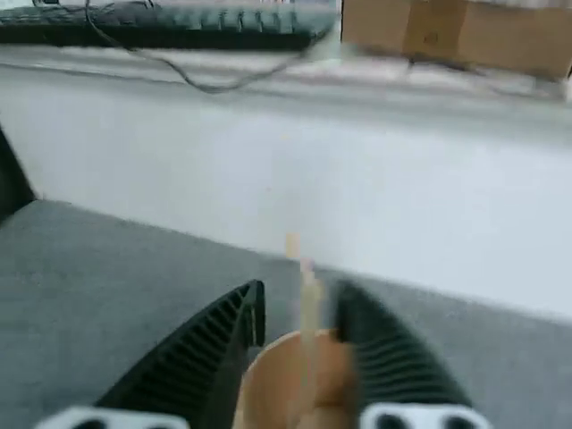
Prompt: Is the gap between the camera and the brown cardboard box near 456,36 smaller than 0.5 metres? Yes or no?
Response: Yes

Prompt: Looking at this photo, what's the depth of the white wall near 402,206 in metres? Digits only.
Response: 0.410

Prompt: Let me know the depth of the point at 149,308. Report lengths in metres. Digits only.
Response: 0.480

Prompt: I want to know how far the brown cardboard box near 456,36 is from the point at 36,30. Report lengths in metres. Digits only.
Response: 0.424

